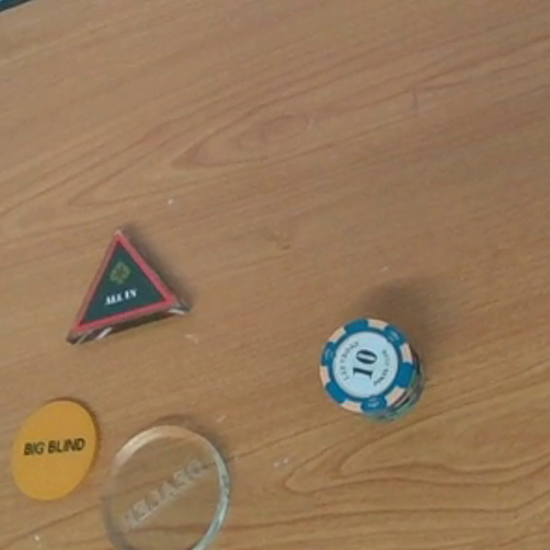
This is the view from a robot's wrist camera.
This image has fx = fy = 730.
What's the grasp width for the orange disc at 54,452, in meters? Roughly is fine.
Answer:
approximately 0.05m
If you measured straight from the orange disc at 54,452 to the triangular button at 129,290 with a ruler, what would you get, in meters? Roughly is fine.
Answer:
approximately 0.09m
